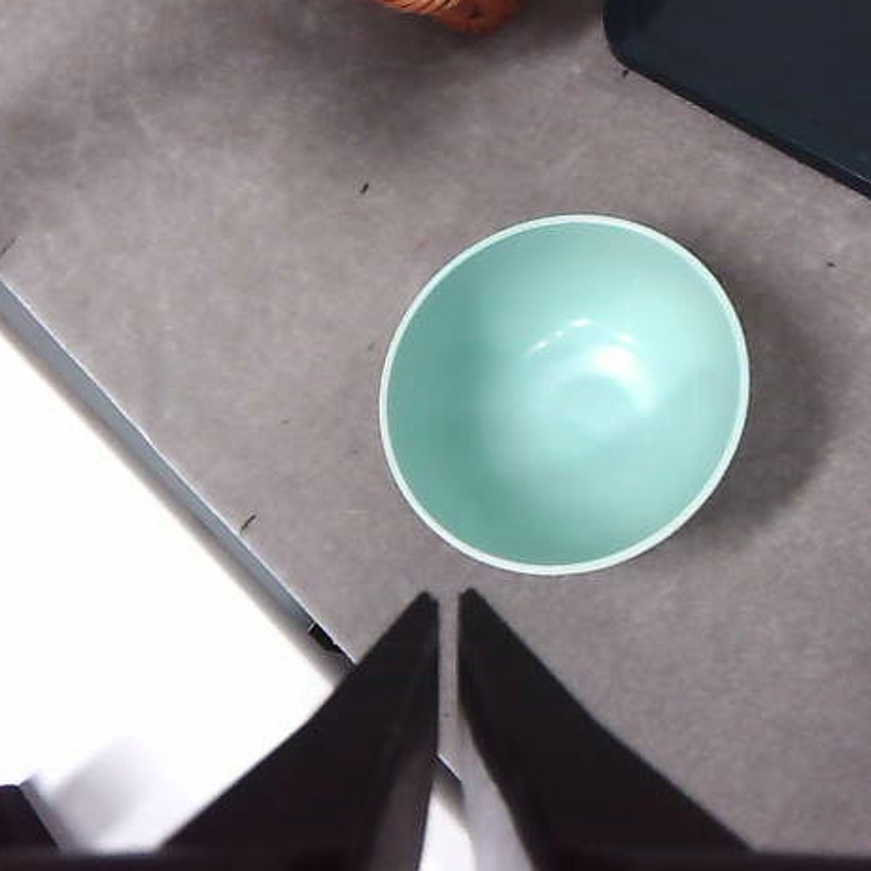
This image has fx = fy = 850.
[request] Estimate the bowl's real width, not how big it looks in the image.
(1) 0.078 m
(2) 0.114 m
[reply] (2) 0.114 m
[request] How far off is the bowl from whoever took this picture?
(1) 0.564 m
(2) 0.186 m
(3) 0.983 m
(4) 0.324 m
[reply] (4) 0.324 m
